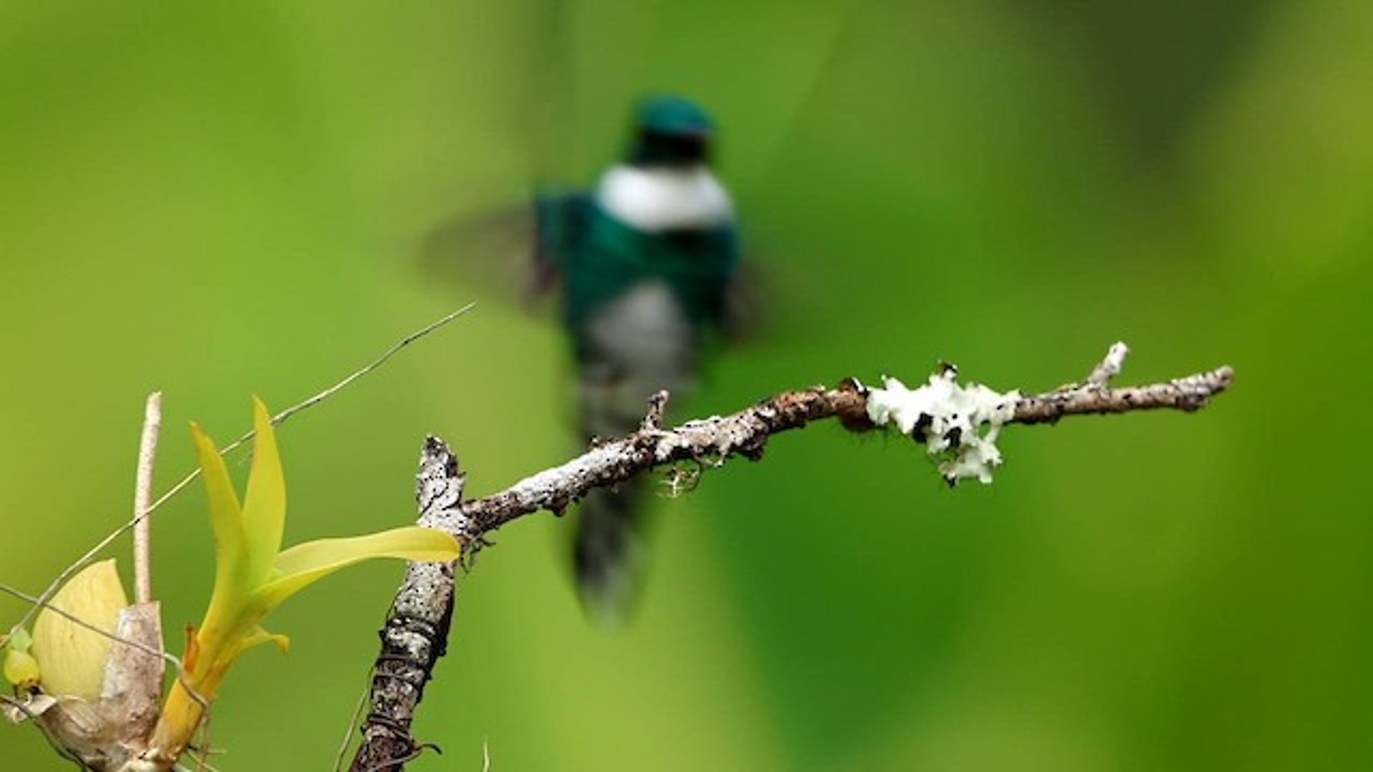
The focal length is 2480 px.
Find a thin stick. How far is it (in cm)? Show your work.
Location: (228, 449)
Edge pixels: (18, 625), (473, 303)
Span in the image = √((473 − 18)² + (625 − 303)²) = 557 px
True span ≈ 8.6 cm
Depth = focal length × true span / span in the image = 2480 × 8.6 / 557 = 38.3 cm
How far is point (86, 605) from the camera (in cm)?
37.4
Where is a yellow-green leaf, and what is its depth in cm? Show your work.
Location: (350, 554)
Edge pixels: (258, 590), (449, 535)
Span in the image = √((449 − 258)² + (590 − 535)²) = 199 px
True span ≈ 2.9 cm
Depth = focal length × true span / span in the image = 2480 × 2.9 / 199 = 36.1 cm
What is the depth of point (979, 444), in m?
0.425
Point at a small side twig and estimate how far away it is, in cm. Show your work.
Location: (144, 500)
Edge pixels: (138, 601), (153, 393)
Span in the image = √((153 − 138)² + (601 − 393)²) = 209 px
True span ≈ 3.2 cm
Depth = focal length × true span / span in the image = 2480 × 3.2 / 209 = 38.0 cm
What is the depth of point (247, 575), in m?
0.363
